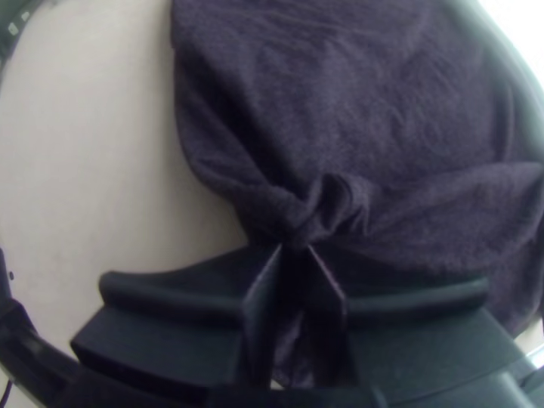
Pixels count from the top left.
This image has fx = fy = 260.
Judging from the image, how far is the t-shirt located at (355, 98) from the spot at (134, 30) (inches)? about 7.1 in
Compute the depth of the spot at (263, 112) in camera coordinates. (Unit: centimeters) about 13.2 cm
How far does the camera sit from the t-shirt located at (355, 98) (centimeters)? about 14.3 cm
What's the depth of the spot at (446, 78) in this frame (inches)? about 6.1 in
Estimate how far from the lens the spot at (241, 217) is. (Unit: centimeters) about 13.1 cm
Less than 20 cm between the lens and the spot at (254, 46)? yes
